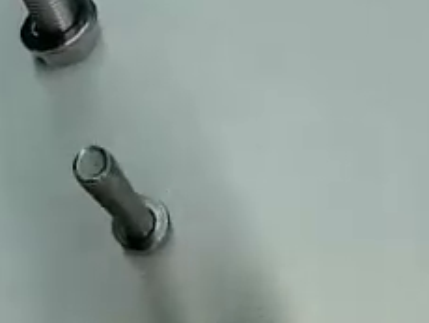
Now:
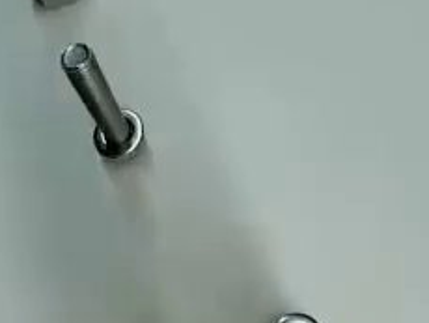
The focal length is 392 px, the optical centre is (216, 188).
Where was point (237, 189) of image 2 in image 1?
[273, 285]
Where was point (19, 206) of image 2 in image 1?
[33, 299]
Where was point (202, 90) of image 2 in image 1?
[231, 171]
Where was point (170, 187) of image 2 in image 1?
[200, 284]
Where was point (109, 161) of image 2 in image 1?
[131, 254]
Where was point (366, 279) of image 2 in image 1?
out of view
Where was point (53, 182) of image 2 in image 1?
[69, 275]
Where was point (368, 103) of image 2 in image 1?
[406, 180]
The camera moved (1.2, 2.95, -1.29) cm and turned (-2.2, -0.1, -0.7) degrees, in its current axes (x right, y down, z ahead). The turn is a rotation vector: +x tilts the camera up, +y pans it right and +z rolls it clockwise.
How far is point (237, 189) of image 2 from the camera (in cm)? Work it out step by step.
Match in image 1: (273, 285)
Lens distortion: small
With the camera's turn undone = (273, 285) rotated by (2.2, 0.1, 0.7) degrees = (272, 270)
Disparity in y = 270 - 189 = 81 px
Pixels from centre = 270 - 188 = 82 px
Depth = (focal length * move down - pixels from centre * move ahead) / disparity = (392 * 2.95 - 82 * (-1.29)) / 81 = (1156.4 - (-105.78)) / 81 = 1262.18 / 81 = 15.6 cm
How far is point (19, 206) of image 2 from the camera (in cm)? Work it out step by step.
Match in image 1: (33, 299)
Lens distortion: too large to triangulate
Depth by eye ≈ 15.0 cm
